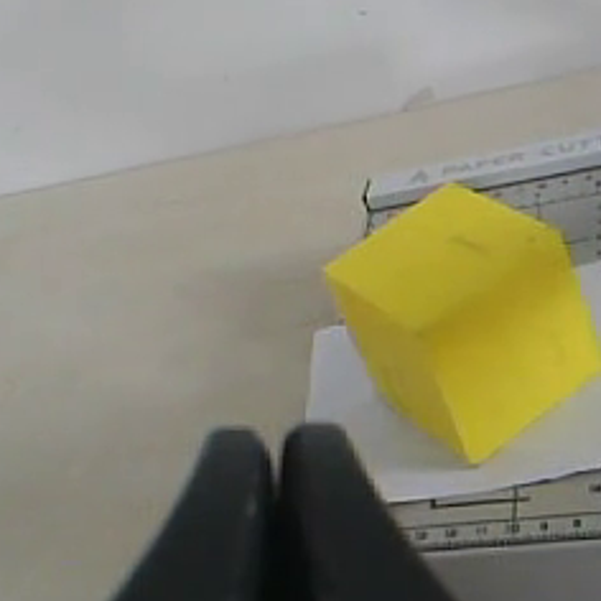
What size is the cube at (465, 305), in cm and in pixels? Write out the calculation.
True size ≈ 8.3 cm
Endpoints: (405, 213), (539, 417)
Size in pixels = sqrt((539 - 405)^2 + (417 - 213)^2) = 244 px
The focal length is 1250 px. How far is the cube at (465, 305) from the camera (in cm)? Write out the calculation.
Distance from the camera = focal length * true size / size in pixels = 1250 * 8.3 / 244 = 42.5 cm
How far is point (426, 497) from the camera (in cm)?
41.0
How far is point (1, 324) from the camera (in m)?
0.71
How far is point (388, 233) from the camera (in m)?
0.44
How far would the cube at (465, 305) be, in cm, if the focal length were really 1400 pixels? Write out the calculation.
Distance from the camera = focal length * true size / size in pixels = 1400 * 8.3 / 244 = 47.6 cm
